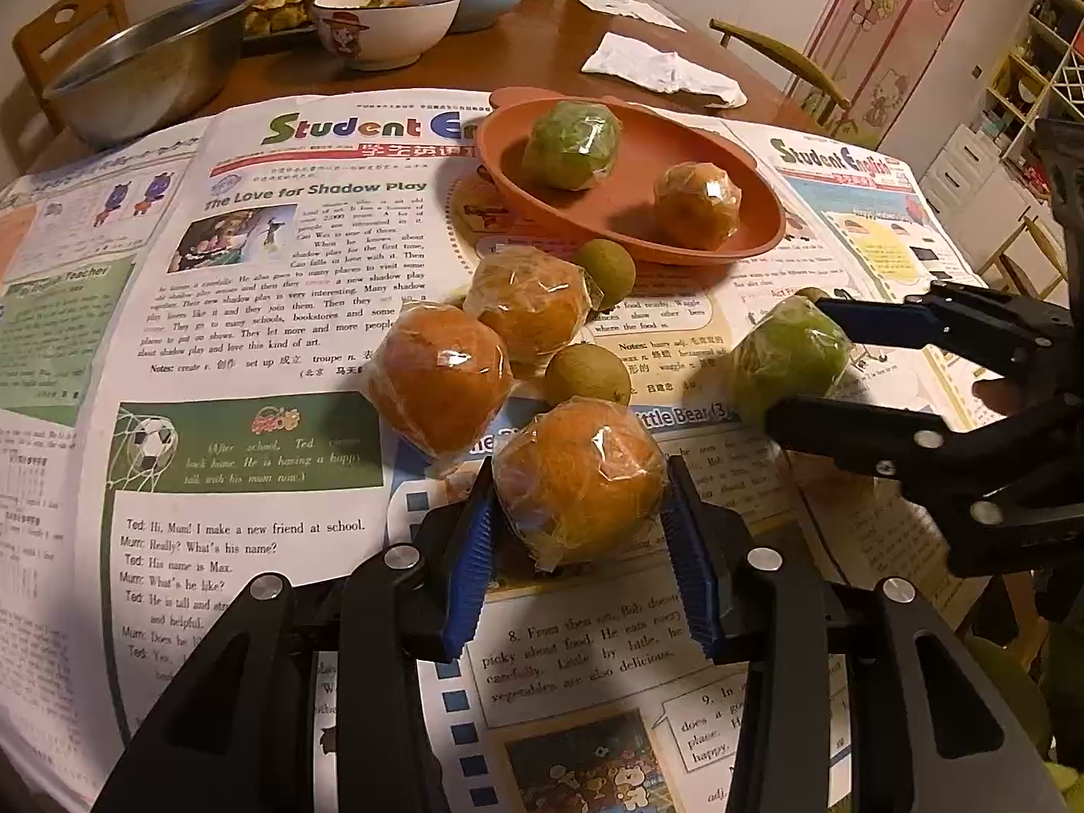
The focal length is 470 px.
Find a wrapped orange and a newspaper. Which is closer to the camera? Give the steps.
Wrapped orange: at (581, 482), depth: about 9.5 cm
Newspaper: at (295, 301), depth: about 14.6 cm
Depths: 9.5 < 14.6
Closer: wrapped orange
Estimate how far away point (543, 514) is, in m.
0.094
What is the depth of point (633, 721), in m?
0.097
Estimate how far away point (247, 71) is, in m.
0.253
